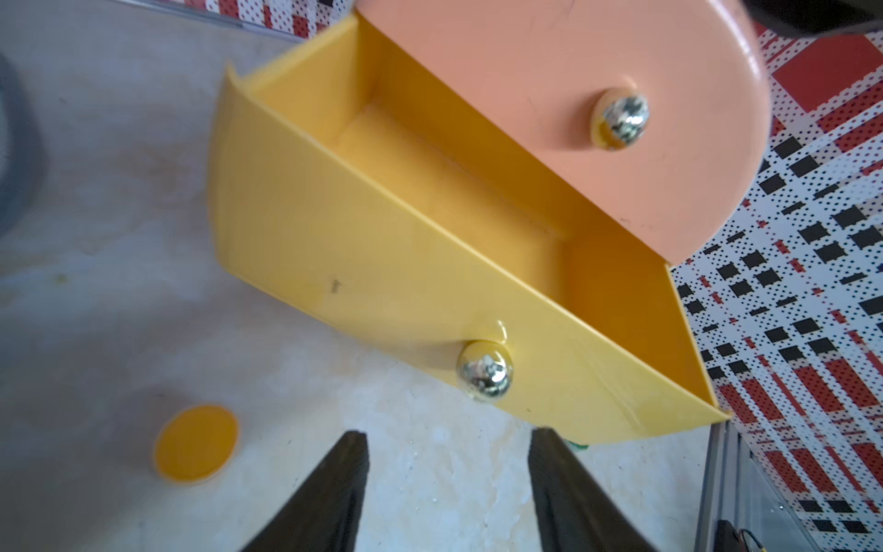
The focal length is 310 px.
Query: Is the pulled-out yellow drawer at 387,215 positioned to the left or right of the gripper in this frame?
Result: left
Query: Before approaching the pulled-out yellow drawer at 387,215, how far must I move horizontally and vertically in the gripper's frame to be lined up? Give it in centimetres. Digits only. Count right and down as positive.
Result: [-1.6, -6.2]
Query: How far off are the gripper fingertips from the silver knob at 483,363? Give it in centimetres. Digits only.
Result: 3.1
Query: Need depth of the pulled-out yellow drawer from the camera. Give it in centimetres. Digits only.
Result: 8.6
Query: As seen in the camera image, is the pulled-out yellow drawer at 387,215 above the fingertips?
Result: yes
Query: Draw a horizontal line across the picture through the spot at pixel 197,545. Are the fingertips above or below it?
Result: above
